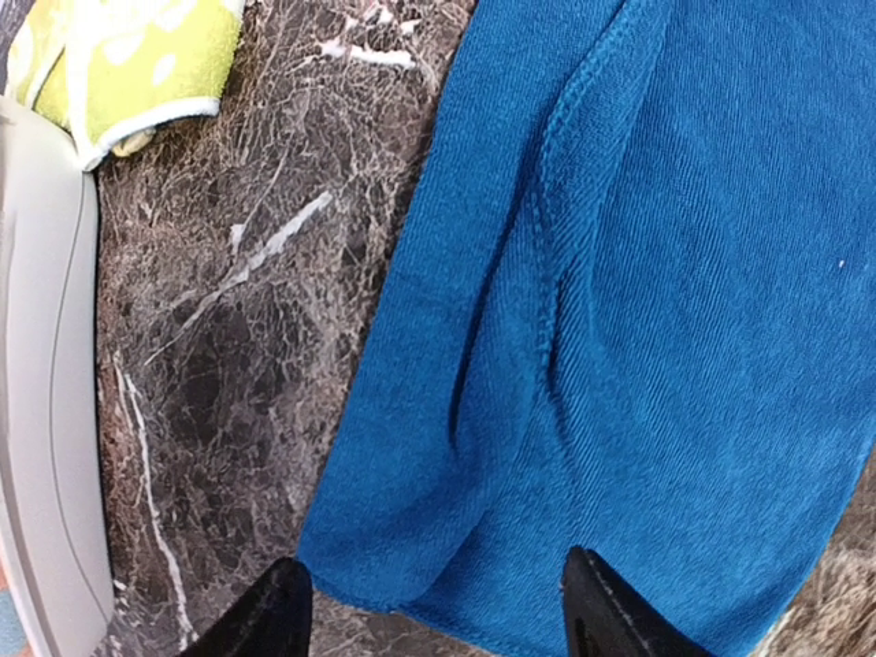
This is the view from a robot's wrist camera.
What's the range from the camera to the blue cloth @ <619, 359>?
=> 5.2 inches.
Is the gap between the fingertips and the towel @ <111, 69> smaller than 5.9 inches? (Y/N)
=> N.
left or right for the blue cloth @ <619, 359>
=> Right.
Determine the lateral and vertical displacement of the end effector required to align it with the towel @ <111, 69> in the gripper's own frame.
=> Left 5.5 inches, up 5.1 inches.
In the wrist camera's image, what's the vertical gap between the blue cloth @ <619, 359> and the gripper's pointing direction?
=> Up 1.0 inches.
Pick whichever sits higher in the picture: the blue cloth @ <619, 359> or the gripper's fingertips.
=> The blue cloth @ <619, 359>.
